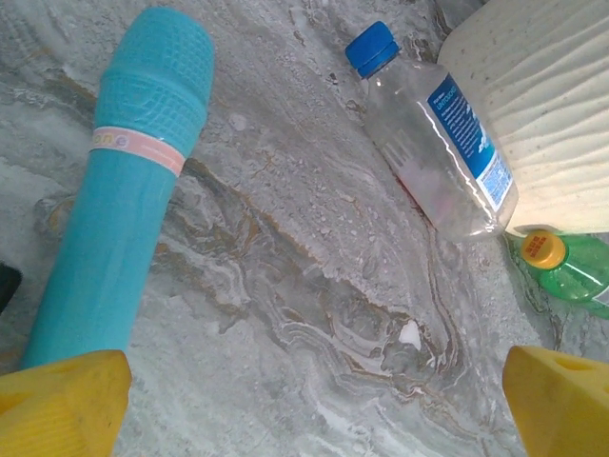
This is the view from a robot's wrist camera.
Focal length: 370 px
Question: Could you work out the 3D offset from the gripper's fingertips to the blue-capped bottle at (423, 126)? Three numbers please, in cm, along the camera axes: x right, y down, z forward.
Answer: [6.8, -9.7, 13.1]

